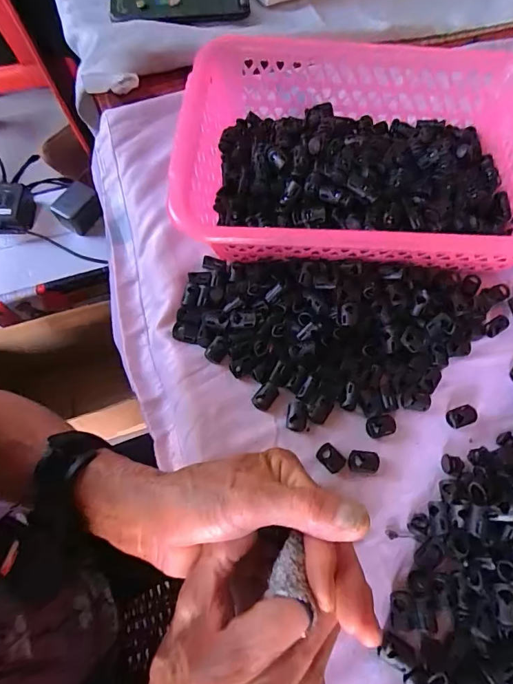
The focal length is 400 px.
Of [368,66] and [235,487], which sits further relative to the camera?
[368,66]

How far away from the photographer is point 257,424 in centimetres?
29.3

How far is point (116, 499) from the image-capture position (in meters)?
0.238

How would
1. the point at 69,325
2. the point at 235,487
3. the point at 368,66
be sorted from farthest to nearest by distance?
the point at 69,325 > the point at 368,66 > the point at 235,487

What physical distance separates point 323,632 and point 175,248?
29.2 cm

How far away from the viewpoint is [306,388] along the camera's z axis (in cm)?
29.1

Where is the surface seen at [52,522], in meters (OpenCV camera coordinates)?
(-0.127, 0.113, 0.268)

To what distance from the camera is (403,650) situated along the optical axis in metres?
0.232

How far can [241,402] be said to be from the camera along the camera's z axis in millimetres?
298

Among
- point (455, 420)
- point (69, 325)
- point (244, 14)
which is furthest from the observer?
point (69, 325)

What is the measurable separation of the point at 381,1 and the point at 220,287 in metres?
0.484

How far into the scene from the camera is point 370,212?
0.307 meters

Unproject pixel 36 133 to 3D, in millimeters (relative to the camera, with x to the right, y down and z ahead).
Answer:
(-653, -632, 1257)

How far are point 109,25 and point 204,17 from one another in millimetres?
108

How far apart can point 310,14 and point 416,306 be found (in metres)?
0.410

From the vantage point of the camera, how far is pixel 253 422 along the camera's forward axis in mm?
294

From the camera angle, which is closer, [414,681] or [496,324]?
[414,681]

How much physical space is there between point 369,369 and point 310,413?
0.181ft

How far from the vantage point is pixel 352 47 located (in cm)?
34.8

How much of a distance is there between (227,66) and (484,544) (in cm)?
43.0

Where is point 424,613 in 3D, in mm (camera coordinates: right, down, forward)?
(101, 161, 237)

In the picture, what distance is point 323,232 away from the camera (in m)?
0.275

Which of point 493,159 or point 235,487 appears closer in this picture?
point 235,487
